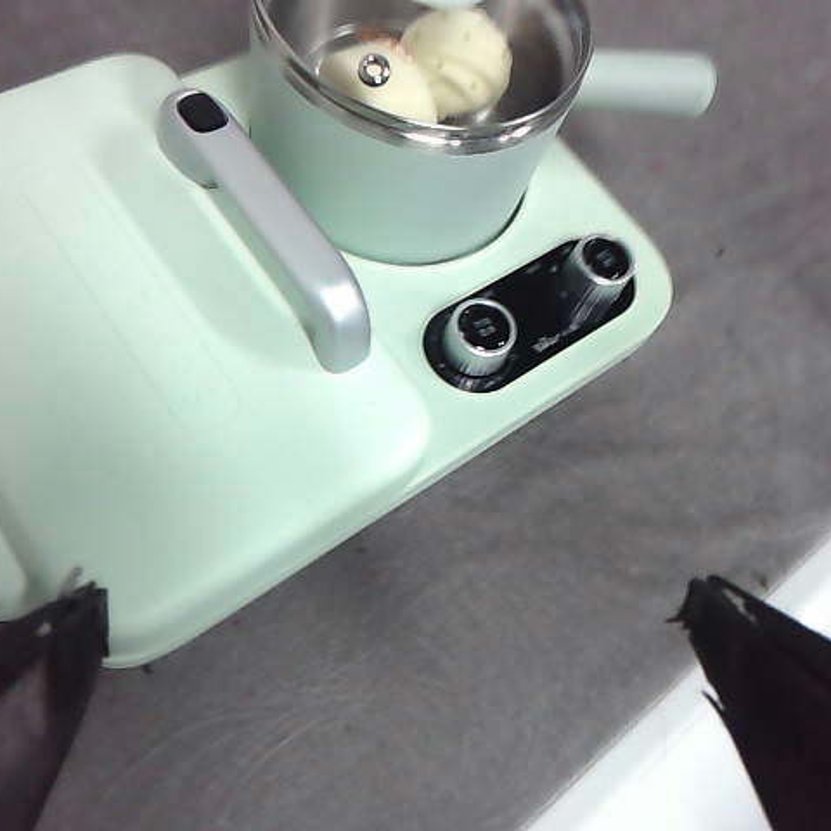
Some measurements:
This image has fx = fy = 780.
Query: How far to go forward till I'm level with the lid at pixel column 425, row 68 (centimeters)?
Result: 29.5 centimeters
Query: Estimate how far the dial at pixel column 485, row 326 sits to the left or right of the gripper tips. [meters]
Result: right: 0.038 meters
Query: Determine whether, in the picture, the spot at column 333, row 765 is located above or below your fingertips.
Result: below
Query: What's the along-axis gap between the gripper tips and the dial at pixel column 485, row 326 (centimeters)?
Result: 26.0 centimeters
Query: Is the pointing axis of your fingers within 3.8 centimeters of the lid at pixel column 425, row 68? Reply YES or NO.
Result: NO
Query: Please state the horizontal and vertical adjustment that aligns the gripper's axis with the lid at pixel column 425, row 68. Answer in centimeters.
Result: right: 0.9 centimeters, up: 9.4 centimeters
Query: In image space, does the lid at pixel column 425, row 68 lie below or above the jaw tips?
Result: above
